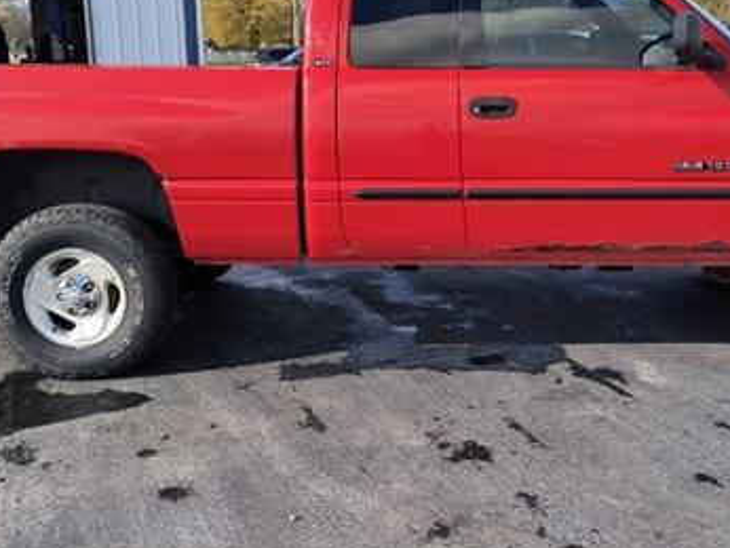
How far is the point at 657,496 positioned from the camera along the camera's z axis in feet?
10.7

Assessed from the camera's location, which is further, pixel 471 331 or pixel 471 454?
pixel 471 331

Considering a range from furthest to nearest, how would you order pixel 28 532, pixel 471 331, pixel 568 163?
pixel 471 331 > pixel 568 163 > pixel 28 532

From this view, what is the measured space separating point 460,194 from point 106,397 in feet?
6.35

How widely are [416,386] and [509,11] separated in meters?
1.88

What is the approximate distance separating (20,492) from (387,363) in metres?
1.91

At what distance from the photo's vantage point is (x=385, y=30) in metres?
4.32

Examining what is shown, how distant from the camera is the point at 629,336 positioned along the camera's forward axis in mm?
5079

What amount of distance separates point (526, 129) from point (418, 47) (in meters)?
0.66

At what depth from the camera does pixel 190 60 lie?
11.2 metres

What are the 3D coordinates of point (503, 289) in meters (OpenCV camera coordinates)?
(0.94, 0.11, 6.10)

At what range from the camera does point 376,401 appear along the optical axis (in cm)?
418

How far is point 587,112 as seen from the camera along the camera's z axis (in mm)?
4162

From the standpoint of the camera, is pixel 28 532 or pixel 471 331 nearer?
pixel 28 532

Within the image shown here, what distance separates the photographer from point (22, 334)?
4526 millimetres

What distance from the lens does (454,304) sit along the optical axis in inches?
227

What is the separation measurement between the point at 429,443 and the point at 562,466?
556 millimetres

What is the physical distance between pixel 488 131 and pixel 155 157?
1587 mm

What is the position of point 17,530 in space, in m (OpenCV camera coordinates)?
(-1.16, 0.86, 3.14)

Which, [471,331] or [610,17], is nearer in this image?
[610,17]

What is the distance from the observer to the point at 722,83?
13.6 feet

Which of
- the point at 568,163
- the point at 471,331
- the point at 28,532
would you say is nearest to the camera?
the point at 28,532

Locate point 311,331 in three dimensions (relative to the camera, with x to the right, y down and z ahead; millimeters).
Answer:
(-306, 333, 5244)
